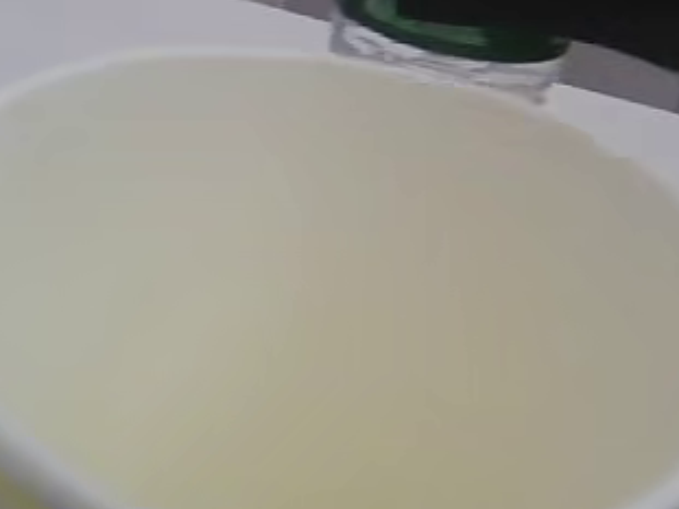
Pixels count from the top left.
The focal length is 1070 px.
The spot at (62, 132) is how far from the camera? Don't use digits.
Nine centimetres
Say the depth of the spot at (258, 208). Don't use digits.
Eleven centimetres
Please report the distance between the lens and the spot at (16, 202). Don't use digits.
Nine centimetres
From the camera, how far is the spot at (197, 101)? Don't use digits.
Ten centimetres
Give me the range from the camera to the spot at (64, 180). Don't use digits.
Ten centimetres
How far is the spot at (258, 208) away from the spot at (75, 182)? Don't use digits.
Two centimetres
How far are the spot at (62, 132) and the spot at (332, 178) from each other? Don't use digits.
Three centimetres
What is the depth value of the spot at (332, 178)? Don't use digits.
Eleven centimetres
